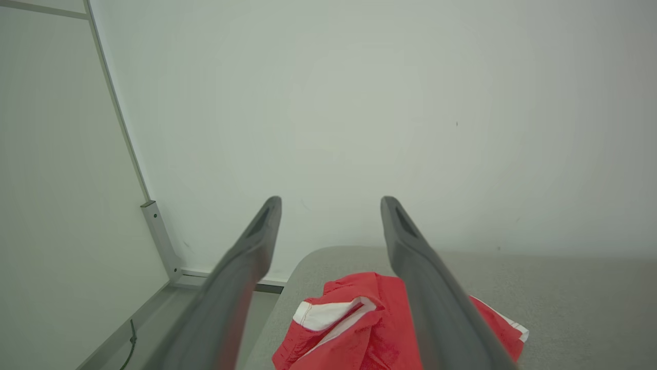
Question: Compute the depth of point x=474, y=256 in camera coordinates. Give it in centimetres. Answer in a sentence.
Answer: The camera is separated from point x=474, y=256 by 44.8 centimeters.

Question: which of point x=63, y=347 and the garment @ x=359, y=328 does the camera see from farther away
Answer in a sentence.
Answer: Of point x=63, y=347 and the garment @ x=359, y=328, the camera is farther from point x=63, y=347.

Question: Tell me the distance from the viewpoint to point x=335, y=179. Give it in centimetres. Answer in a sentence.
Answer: Point x=335, y=179 has a depth from the camera of 67.9 centimeters.

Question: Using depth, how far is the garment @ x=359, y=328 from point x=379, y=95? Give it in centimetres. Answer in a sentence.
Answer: The direct distance between the garment @ x=359, y=328 and point x=379, y=95 works out to 47.4 centimeters.

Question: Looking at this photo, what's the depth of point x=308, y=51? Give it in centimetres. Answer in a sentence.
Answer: The image puts point x=308, y=51 at a depth of 57.7 centimeters.

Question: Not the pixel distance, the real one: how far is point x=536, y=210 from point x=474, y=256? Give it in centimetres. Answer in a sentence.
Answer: The distance of point x=536, y=210 from point x=474, y=256 is about 27.1 centimeters.

